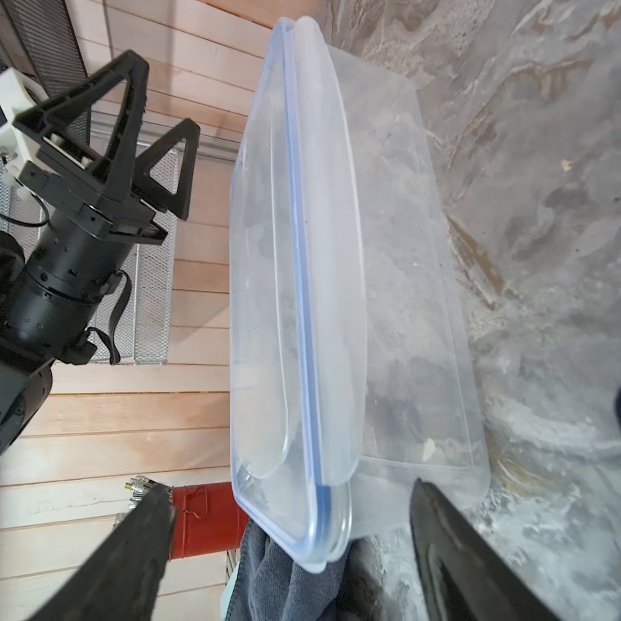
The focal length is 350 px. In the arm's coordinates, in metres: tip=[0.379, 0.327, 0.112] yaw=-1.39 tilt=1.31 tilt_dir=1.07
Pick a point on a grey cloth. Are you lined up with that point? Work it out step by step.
Grey cloth: at (275, 591)
Spot straight below the gripper: (553, 475)
Error right in the image ≈ -0.159 m
Error up in the image ≈ -0.101 m
Image right, in the arm's axes = (cos(yaw), sin(yaw)) = (cos(-1.39), sin(-1.39)) = (0.180, -0.984)
Image up, in the arm's axes = (-sin(yaw), cos(yaw)) = (0.984, 0.180)
Move = error right · image right + error up · image up = -0.159 · (0.180, -0.984) + (-0.101) · (0.984, 0.180) = (-0.128, 0.138) m
New position = tip + move = (0.379, 0.327) + (-0.128, 0.138) = (0.251, 0.465) m
Distance to move = √((-0.128)² + 0.138²) = 0.188 m
Lined up (within 0.02 m)? 0.188 ≥ 0.02, so no
